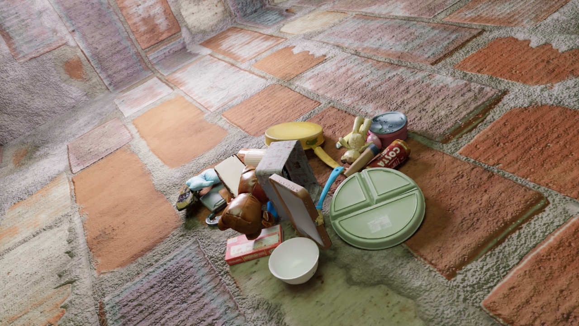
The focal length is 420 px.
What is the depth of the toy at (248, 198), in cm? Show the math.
Opposite edges: (252, 166), (222, 230)
Physical size ≈ 18.6 cm
Size in pixels = √((252 - 222)² + (230 - 166)²) = 71 px
Depth = focal length × physical size / size in pixels = 420 × 18.6 / 71 = 110.0 cm
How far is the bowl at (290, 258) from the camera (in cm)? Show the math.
Opposite edges: (268, 260), (318, 260)
Physical size ≈ 11.3 cm
Size in pixels = 318 - 268 = 50 px
Depth = focal length × physical size / size in pixels = 420 × 11.3 / 50 = 94.9 cm
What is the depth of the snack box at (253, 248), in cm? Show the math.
Opposite edges: (225, 253), (282, 237)
Physical size ≈ 15.5 cm
Size in pixels = √((282 - 225)² + (253 - 237)²) = 59 px
Depth = focal length × physical size / size in pixels = 420 × 15.5 / 59 = 110.3 cm
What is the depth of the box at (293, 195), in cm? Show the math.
Opposite edges: (275, 141), (323, 249)
Physical size ≈ 27.9 cm
Size in pixels = √((323 - 275)² + (249 - 141)²) = 118 px
Depth = focal length × physical size / size in pixels = 420 × 27.9 / 118 = 99.3 cm
